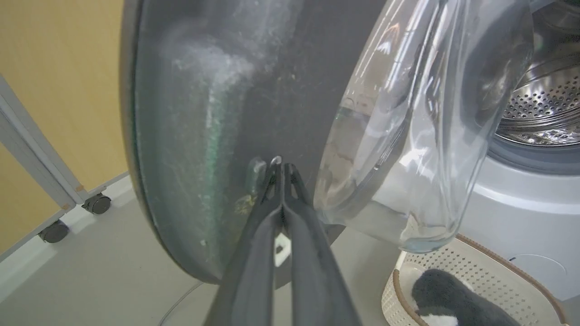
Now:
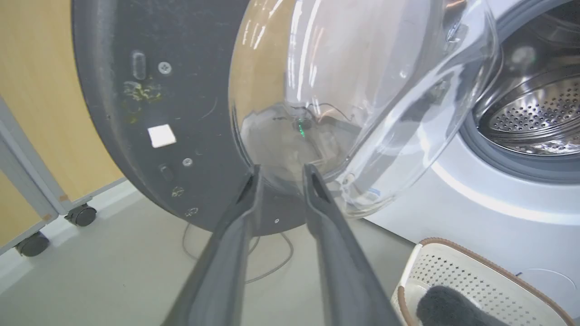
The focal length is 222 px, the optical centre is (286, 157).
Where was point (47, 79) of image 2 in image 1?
[55, 75]
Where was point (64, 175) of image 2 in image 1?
[78, 167]
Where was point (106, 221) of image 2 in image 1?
[120, 209]
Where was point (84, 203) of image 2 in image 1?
[99, 192]
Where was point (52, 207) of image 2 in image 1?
[70, 197]
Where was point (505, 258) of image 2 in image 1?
[500, 244]
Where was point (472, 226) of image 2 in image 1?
[469, 213]
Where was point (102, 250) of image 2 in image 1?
[118, 236]
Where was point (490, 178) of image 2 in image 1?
[488, 168]
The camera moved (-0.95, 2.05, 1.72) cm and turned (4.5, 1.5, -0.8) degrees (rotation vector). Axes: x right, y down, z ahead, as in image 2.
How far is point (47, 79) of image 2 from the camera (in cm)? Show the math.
Same point in image 1: (55, 75)
Lens distortion: too large to triangulate
Depth: about 51.8 cm
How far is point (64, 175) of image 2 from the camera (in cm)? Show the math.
Same point in image 1: (78, 167)
Lens distortion: too large to triangulate
Depth: about 61.0 cm
